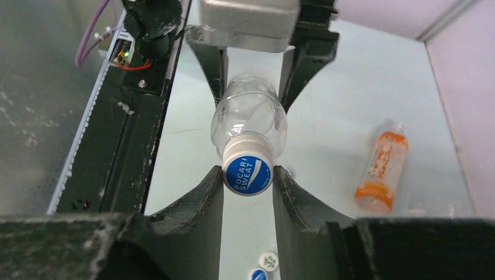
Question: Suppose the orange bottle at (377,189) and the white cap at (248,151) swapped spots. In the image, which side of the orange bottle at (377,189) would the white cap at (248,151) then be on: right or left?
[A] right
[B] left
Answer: A

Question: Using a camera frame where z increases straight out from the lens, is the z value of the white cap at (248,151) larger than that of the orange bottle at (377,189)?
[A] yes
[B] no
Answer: B

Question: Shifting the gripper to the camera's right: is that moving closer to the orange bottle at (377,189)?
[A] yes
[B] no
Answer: A

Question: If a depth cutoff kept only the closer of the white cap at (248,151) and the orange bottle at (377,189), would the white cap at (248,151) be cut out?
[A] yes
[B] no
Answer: B

